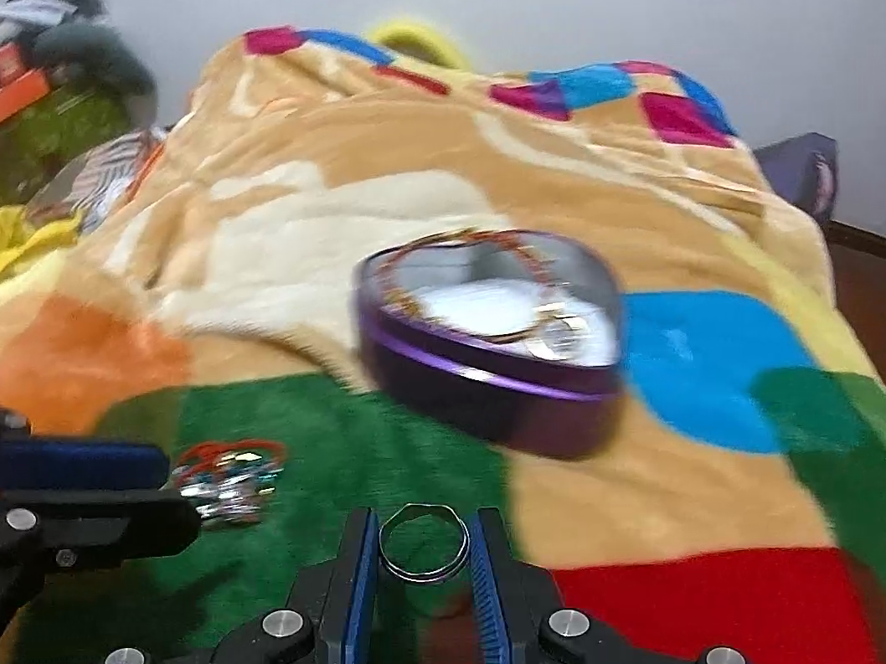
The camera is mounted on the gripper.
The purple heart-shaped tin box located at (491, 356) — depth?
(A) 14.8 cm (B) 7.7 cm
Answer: A
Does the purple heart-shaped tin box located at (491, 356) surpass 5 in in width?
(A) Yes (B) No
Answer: B
